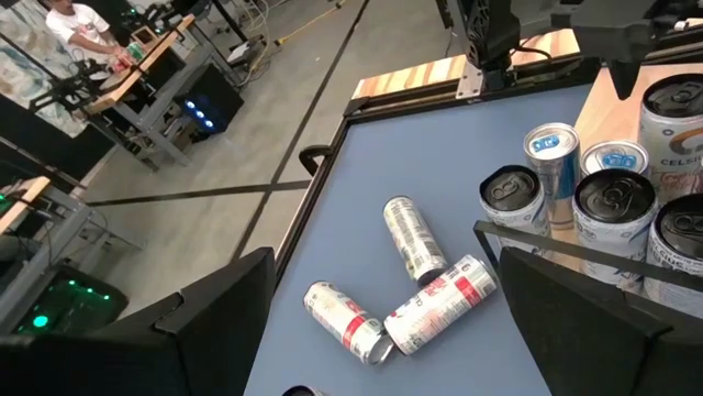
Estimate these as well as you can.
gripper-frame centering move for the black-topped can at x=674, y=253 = 20 cm to the right, 6 cm down
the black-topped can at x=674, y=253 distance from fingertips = 24 cm
